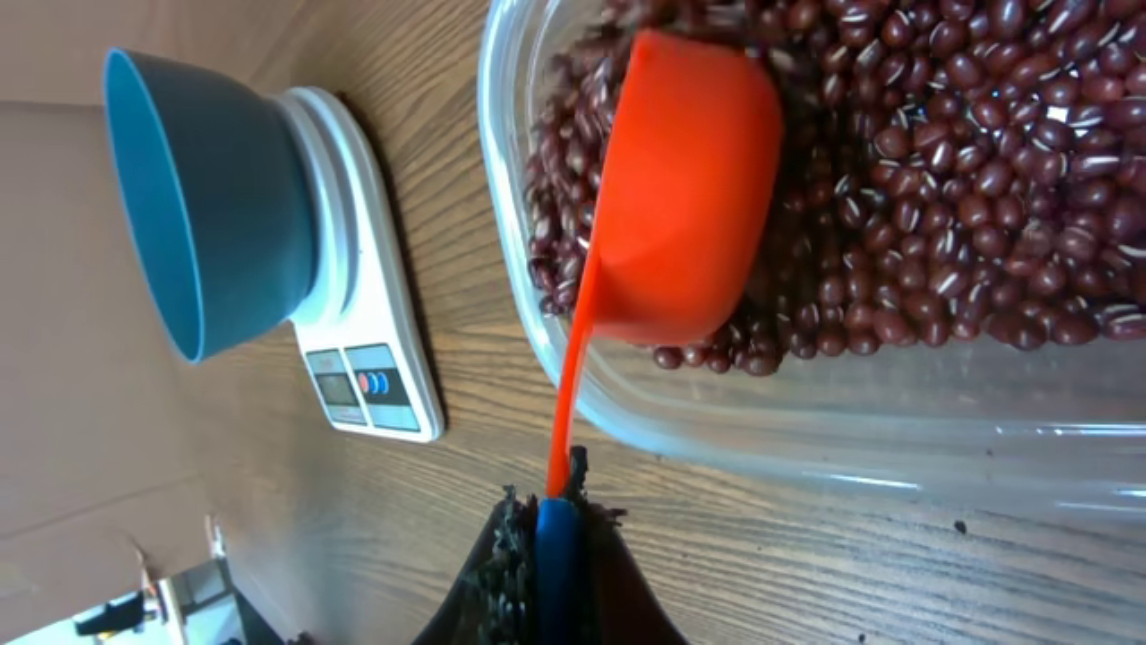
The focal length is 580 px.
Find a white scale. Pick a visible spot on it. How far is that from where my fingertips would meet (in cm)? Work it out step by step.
Where the fingertips would meet: at (566, 533), depth ~ 9.5 cm
White scale: at (355, 330), depth ~ 34.8 cm
Ahead = object depth - fingertip depth = 34.8 - 9.5 = 25.3 cm
Right of the fingertips ~ -12.7 cm
Down from the fingertips ~ -2.9 cm
Straight-line distance = sqrt(ahead**2 + right**2 + down**2) = sqrt(25.3**2 + (-12.7)**2 + (-2.9)**2) = 28.5 cm
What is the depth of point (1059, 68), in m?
0.108
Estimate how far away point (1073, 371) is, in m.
0.129
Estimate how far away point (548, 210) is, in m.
0.137
